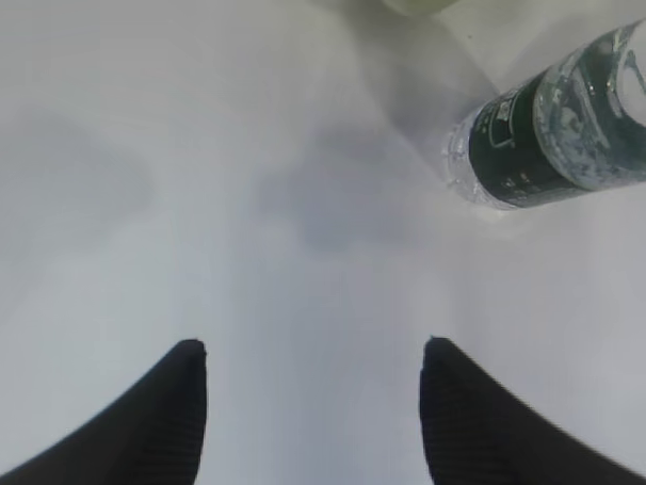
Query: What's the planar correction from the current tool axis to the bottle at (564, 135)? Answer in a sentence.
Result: Go 9 cm right and 4 cm up.
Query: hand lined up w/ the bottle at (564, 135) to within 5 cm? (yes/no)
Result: No.
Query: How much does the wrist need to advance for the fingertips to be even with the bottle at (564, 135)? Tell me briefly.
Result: Roughly 9 cm ahead of the tips.
